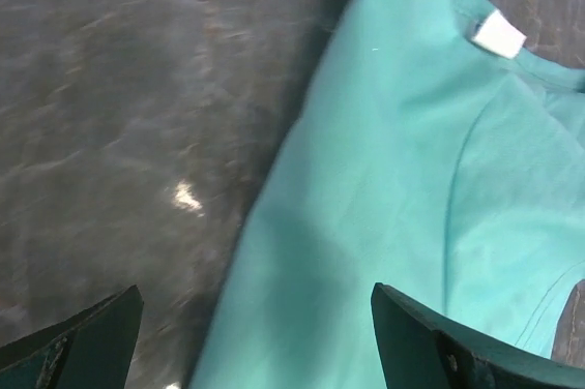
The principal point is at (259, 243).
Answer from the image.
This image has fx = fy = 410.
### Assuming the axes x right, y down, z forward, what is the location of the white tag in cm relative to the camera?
(12.2, -10.7, 20.7)

